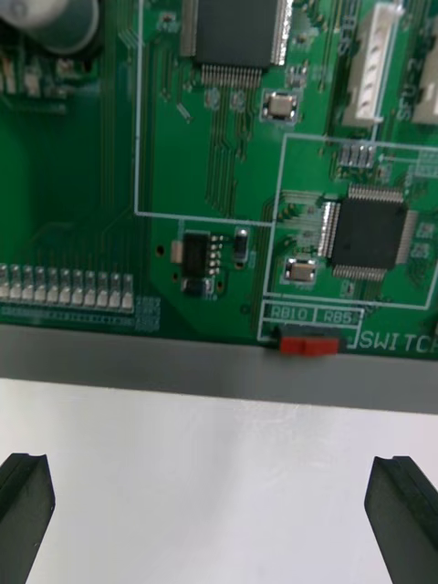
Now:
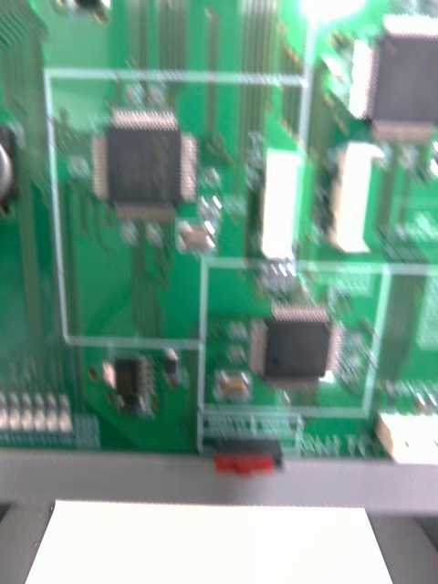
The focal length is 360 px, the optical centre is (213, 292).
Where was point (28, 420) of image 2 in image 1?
[91, 299]
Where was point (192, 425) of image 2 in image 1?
[253, 313]
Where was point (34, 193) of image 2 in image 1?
[119, 50]
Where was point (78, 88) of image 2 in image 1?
out of view
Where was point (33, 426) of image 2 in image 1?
[94, 306]
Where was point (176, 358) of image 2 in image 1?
[247, 236]
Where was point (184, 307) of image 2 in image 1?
[260, 184]
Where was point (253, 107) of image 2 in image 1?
out of view
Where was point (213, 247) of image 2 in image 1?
[295, 120]
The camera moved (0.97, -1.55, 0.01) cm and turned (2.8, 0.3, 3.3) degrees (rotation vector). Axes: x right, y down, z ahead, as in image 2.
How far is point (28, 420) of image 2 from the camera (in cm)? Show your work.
In image 1: (91, 299)
Lens distortion: small
Without the rotation = (91, 299) rotated by (-2.8, -0.3, -3.3) degrees = (90, 324)
Disparity in y = 324 − 420 = -96 px
Pixels from centre = 324 − 292 = 32 px
Depth = (focal length × move down − pixels from centre × move ahead) / disparity = (360 × (-1.55) − 32 × 0.01) / (-96) = (-558 − 0.32) / (-96) = -558.32 / (-96) = 5.8 cm
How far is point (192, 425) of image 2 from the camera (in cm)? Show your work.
In image 1: (253, 313)
Lens distortion: small
Without the rotation = (253, 313) rotated by (-2.8, -0.3, -3.3) degrees = (253, 328)
Disparity in y = 328 − 425 = -97 px
Pixels from centre = 328 − 292 = 36 px
Depth = (focal length × move down − pixels from centre × move ahead) / disparity = (360 × (-1.55) − 36 × 0.01) / (-97) = (-558 − 0.36) / (-97) = -558.36 / (-97) = 5.8 cm
